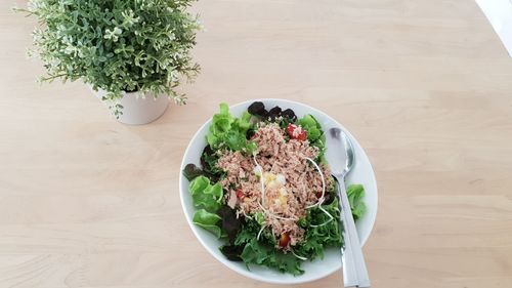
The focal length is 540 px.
1. From where the camera sits, does the spoon handle at x=351, y=245 lie nearer than the white ceramic pot at x=138, y=107? True or false?
true
2. Which is closer to where the photo was taken from, the point at x=141, y=129 or the salad in bowl at x=267, y=190?
The salad in bowl at x=267, y=190 is the nearer one.
3. closest to cam between the point at x=352, y=117 and the white bowl at x=331, y=253?
Should be the white bowl at x=331, y=253.
4. Given the shredded tuna at x=275, y=179 and the point at x=498, y=132, return the one closer to the camera.
That would be the shredded tuna at x=275, y=179.
5. how far away is the point at x=421, y=40 from the camera in this shot
I need it in inches. No need to be exact.
Maybe 35in.
6. Q: distance between the salad in bowl at x=267, y=190 and the spoon handle at x=351, y=245 (inches)? No need to be exact.
Roughly 4in.
